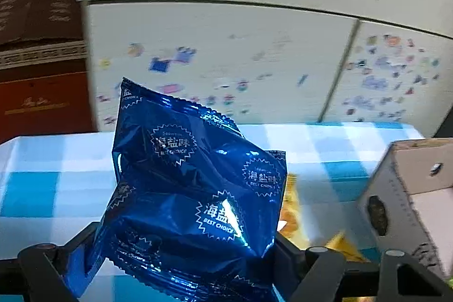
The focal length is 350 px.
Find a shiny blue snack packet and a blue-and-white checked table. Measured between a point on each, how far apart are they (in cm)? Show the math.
Shiny blue snack packet: pixel (193, 199), depth ≈ 11.9 cm
Blue-and-white checked table: pixel (43, 189), depth ≈ 31.1 cm
Gap across the image ≈ 13.7 cm
Depth gap = 31.1 - 11.9 = 19.2 cm
Straight-line distance = √(gap across the image² + depth gap²) = √(13.7² + 19.2²) = 23.6 cm
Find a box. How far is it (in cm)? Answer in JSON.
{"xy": [424, 203], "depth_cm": 31.6}
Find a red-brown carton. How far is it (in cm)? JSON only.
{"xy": [24, 67], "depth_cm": 48.1}
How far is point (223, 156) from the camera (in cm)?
13.6
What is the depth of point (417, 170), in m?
0.296
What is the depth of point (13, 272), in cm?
8.5
